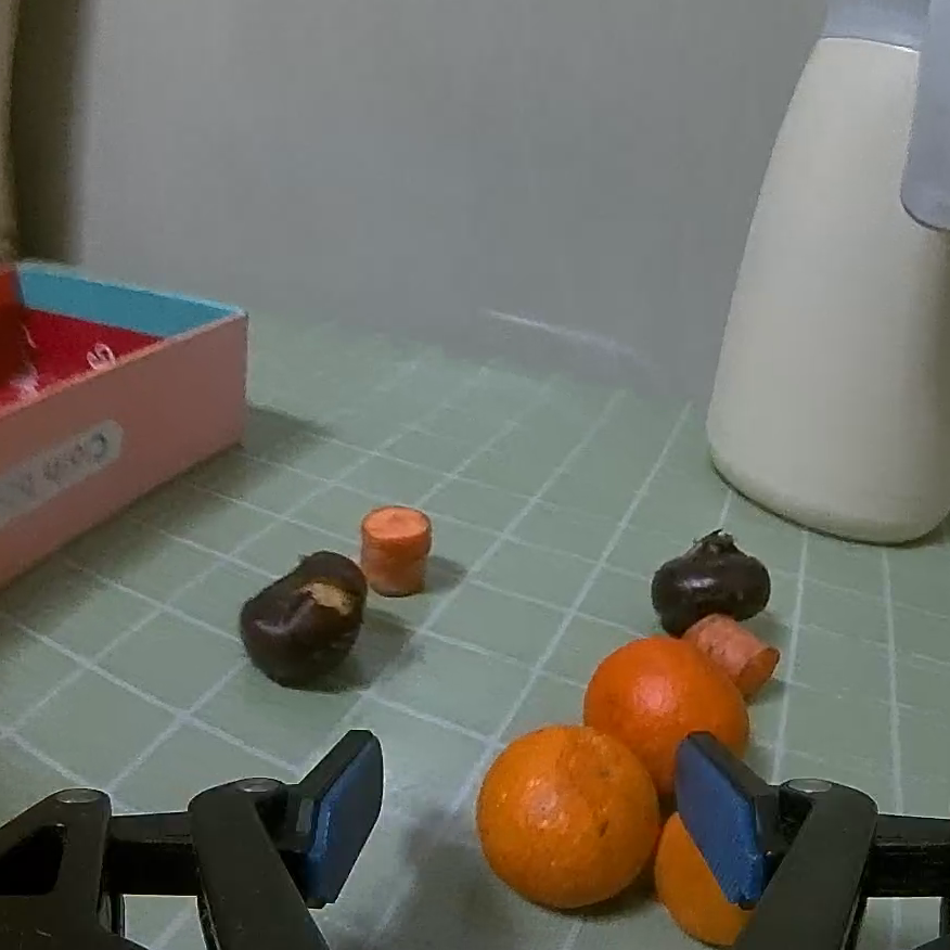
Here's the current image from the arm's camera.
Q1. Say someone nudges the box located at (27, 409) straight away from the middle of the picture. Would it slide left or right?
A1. Left.

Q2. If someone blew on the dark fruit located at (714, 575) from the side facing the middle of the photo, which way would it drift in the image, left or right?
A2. Right.

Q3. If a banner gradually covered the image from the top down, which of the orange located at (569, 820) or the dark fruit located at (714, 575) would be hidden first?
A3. The dark fruit.

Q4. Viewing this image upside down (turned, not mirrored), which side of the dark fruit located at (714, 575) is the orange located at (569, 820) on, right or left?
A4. Right.

